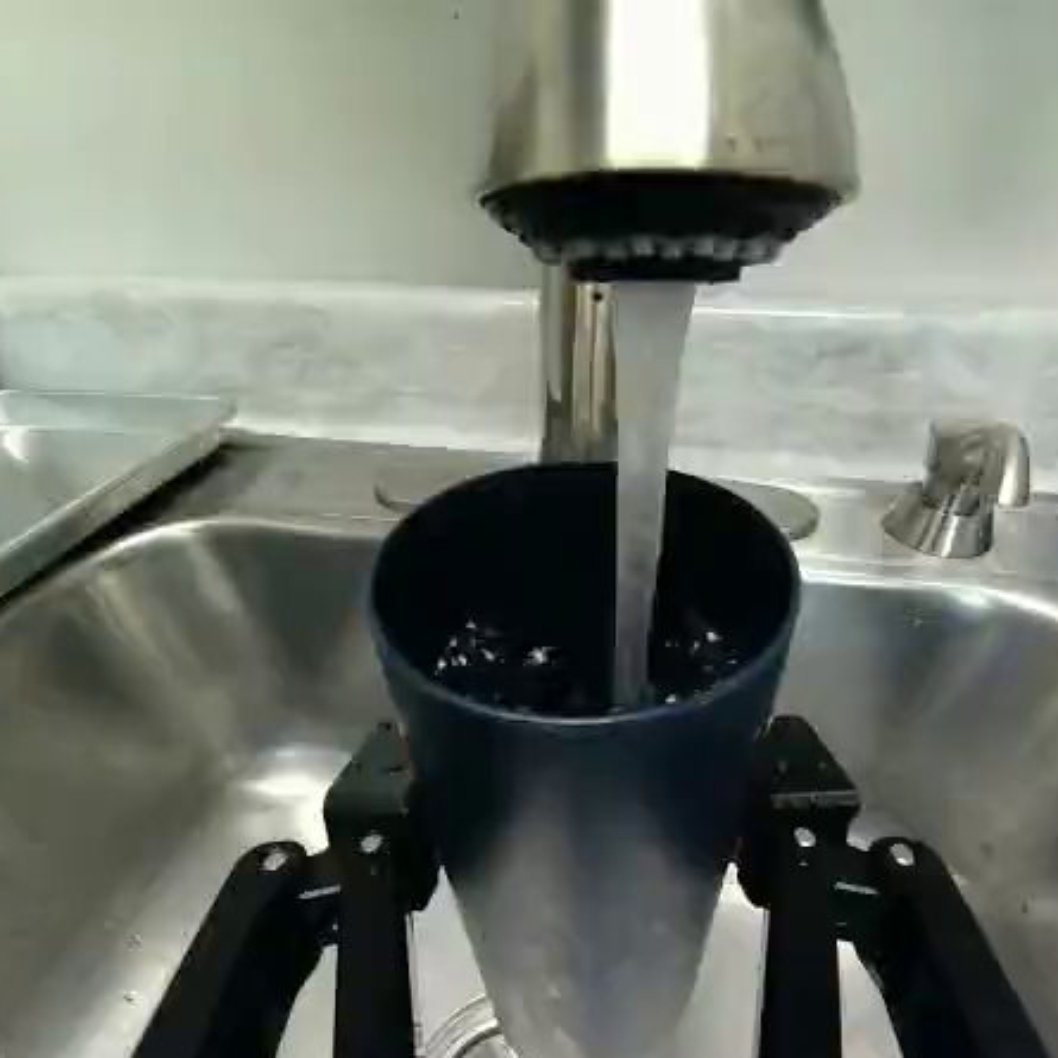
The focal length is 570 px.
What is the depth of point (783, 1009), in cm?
9.1
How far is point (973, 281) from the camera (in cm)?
32.8
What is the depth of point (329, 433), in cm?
42.1
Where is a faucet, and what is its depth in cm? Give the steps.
Position in the image: (954, 505)
Edge pixels: (932, 553), (1000, 423)
Span in pixels = sqrt((1000 - 932)**2 + (553 - 423)**2) = 147 px
Actual span ~ 7.2 cm
Distance = focal length * actual span / span in pixels = 570 * 7.2 / 147 = 27.9 cm
